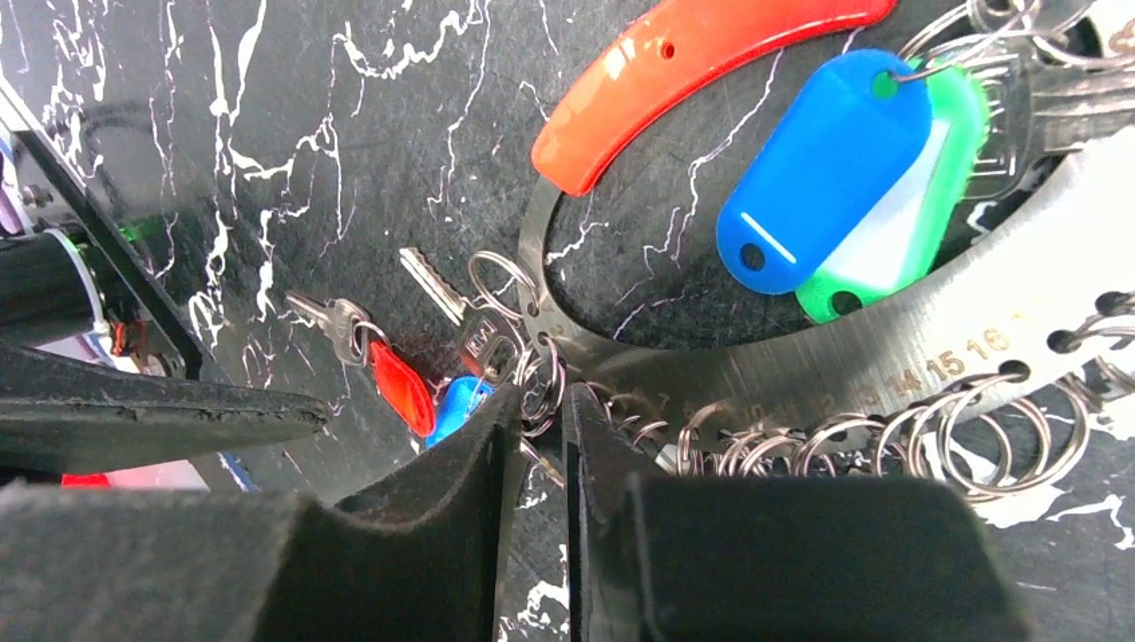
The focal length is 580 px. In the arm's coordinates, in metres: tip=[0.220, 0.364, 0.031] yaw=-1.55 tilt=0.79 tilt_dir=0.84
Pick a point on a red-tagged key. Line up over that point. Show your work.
Red-tagged key: at (402, 388)
Spot straight below the gripper: (563, 379)
Gap right in the picture ≈ -0.060 m
Gap up in the picture ≈ -0.018 m
Picture right, in the arm's axes = (cos(yaw), sin(yaw)) = (cos(-1.55), sin(-1.55)) = (0.021, -1.000)
Picture up, in the arm's axes = (-sin(yaw), cos(yaw)) = (1.000, 0.021)
Move = gap right × picture right + gap up × picture up = -0.060 × (0.021, -1.000) + (-0.018) × (1.000, 0.021) = (-0.019, 0.060) m
New position = tip + move = (0.220, 0.364) + (-0.019, 0.060) = (0.201, 0.424) m
Length of the move = √((-0.019)² + 0.060²) = 0.063 m
Already lined up (within 0.02 m)? 0.063 ≥ 0.02, so no
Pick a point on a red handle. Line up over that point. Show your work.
Red handle: at (696, 67)
Spot straight below the gripper: (563, 379)
Gap right in the picture ≈ 0.035 m
Gap up in the picture ≈ 0.077 m
Picture right, in the arm's axes = (cos(yaw), sin(yaw)) = (cos(-1.55), sin(-1.55)) = (0.021, -1.000)
Picture up, in the arm's axes = (-sin(yaw), cos(yaw)) = (1.000, 0.021)
Move = gap right × picture right + gap up × picture up = 0.035 × (0.021, -1.000) + 0.077 × (1.000, 0.021) = (0.078, -0.033) m
New position = tip + move = (0.220, 0.364) + (0.078, -0.033) = (0.298, 0.331) m
Length of the move = √(0.078² + (-0.033)²) = 0.085 m
Already lined up (within 0.02 m)? 0.085 ≥ 0.02, so no
